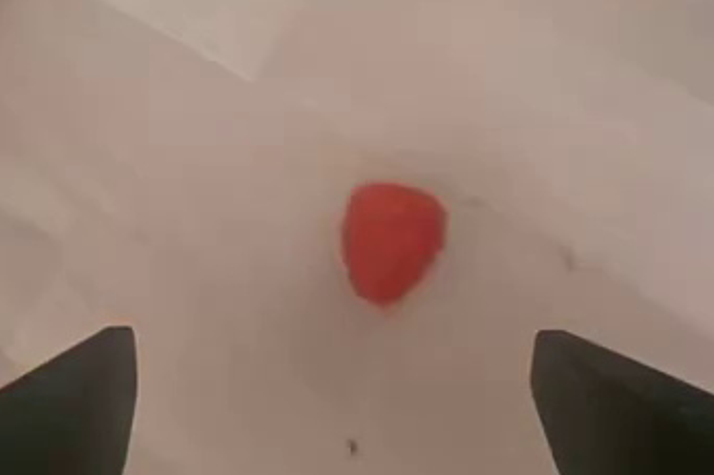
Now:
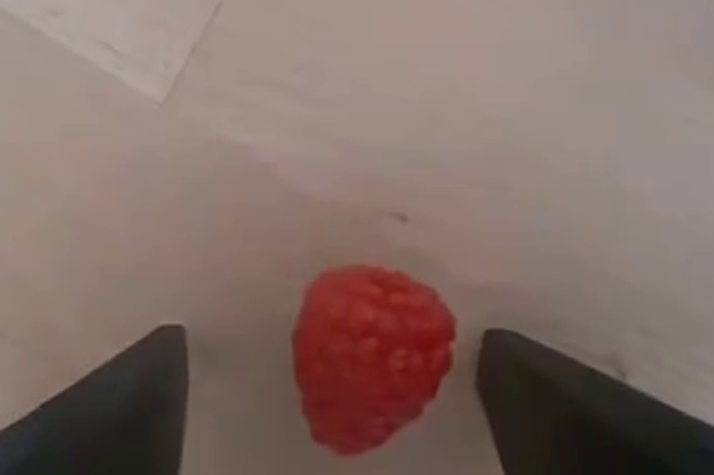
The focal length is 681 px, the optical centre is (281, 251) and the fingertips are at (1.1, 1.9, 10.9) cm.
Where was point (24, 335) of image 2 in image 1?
[160, 235]
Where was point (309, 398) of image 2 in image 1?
[351, 263]
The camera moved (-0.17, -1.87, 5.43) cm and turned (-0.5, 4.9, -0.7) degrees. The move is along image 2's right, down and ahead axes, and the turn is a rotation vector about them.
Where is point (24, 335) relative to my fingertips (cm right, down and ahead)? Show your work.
Same point in image 1: (160, 235)
Lens distortion: small
Without the rotation = (160, 235) rotated by (0.5, -4.9, 0.7) degrees = (99, 227)
Parallax in y = 227 − 335 = -108 px
Pixels from centre = 227 − 251 = -24 px
Depth = (focal length × move down − pixels from centre × move ahead) / parallax = (681 × (-1.87) − (-24) × 5.43) / (-108) = (-1273.47 − (-130.32)) / (-108) = -1143.15 / (-108) = 10.6 cm
Right of the camera = (x − centre x) × depth / focal length = (24 − 281) × 10.6 / 681 = -4.0 cm
Down from the camera = (y − centre y) × depth / focal length = (335 − 251) × 10.6 / 681 = 1.3 cm
Offset = (right, down, depth) − fingertips = (-4.0, 1.3, 10.6) − (1.1, 1.9, 10.9) = (-5.1, -0.6, -0.3) cm
Between the fingers? no
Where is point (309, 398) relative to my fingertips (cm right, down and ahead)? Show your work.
Same point in image 1: (351, 263)
Lens distortion: small
Without the rotation = (351, 263) rotated by (0.5, -4.9, 0.7) degrees = (292, 258)
Parallax in y = 258 − 398 = -140 px
Pixels from centre = 258 − 251 = 7 px
Depth = (focal length × move down − pixels from centre × move ahead) / parallax = (681 × (-1.87) − 7 × 5.43) / (-140) = (-1273.47 − 38.01) / (-140) = -1311.48 / (-140) = 9.4 cm
Right of the camera = (x − centre x) × depth / focal length = (309 − 281) × 9.4 / 681 = 0.4 cm
Down from the camera = (y − centre y) × depth / focal length = (398 − 251) × 9.4 / 681 = 2.0 cm
Offset = (right, down, depth) − fingertips = (0.4, 2.0, 9.4) − (1.1, 1.9, 10.9) = (-0.7, 0.1, -1.5) cm
Between the fingers? yes
